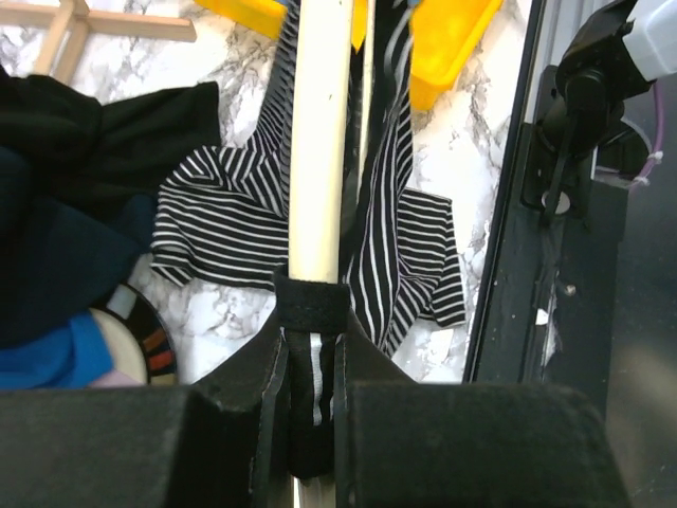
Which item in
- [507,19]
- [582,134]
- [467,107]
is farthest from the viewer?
[507,19]

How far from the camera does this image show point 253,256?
403 mm

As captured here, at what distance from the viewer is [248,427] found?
0.057 meters

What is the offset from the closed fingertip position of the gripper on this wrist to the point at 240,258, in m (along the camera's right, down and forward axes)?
(-0.091, -0.019, 0.251)

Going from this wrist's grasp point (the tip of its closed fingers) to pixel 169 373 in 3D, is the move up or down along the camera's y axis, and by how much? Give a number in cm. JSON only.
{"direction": "down", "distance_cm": 8.1}

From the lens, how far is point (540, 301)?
417 millimetres

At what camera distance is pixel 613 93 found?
0.360 meters

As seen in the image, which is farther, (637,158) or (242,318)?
(637,158)

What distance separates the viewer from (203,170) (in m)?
0.409

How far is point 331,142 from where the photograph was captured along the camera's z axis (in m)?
0.092

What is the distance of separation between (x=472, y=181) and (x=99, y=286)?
38.8 centimetres

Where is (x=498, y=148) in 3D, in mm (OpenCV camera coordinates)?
(181, -127, 474)

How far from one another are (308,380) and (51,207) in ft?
1.190

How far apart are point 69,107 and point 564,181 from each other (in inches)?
20.03

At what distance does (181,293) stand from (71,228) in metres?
0.111

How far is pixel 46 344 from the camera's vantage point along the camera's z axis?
0.346m

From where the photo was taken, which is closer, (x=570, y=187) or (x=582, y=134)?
(x=582, y=134)

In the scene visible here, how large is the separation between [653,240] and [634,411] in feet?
0.597

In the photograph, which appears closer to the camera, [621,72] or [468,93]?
[621,72]

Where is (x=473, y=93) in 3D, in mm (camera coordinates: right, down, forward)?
(160, -200, 499)

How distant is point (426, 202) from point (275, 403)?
0.378 meters

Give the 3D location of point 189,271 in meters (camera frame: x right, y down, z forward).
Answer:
(-0.142, 0.012, 0.387)

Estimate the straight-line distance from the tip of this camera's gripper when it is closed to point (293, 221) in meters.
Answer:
0.060

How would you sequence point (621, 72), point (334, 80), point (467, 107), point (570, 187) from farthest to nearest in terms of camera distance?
1. point (467, 107)
2. point (570, 187)
3. point (621, 72)
4. point (334, 80)

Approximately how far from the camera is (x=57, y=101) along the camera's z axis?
14.95 inches

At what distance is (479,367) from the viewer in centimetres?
39.5

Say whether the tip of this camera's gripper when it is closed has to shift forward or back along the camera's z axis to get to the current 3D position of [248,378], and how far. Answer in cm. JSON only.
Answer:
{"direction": "back", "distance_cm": 6.9}
